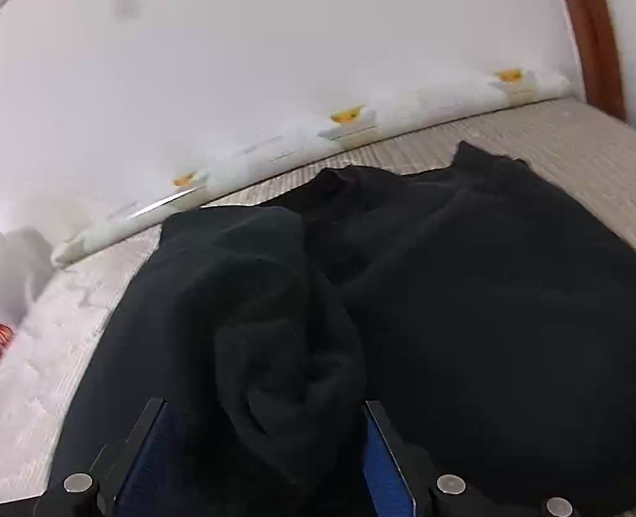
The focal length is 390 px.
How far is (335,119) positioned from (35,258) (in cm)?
56.9

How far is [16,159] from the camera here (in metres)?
0.514

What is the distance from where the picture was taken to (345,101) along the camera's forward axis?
543 mm

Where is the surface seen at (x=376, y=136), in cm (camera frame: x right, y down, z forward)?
(8.3, -16.9, 52.1)

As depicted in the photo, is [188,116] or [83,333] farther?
[188,116]

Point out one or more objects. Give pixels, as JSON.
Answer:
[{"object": "dark garment", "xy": [478, 332]}]

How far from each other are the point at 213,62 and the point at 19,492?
1.849 ft

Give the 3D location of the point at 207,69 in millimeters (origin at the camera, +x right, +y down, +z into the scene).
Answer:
(-150, -278, 505)

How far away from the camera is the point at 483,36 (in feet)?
1.624

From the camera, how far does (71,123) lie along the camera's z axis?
509 millimetres

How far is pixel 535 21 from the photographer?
0.483 metres

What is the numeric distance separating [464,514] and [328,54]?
56.5 centimetres

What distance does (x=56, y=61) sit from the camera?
444mm

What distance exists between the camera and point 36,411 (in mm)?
263

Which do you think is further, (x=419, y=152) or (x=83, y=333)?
(x=419, y=152)

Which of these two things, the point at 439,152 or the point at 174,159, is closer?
the point at 439,152

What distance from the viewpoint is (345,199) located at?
1.182 feet

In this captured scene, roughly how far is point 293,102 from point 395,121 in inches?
5.81
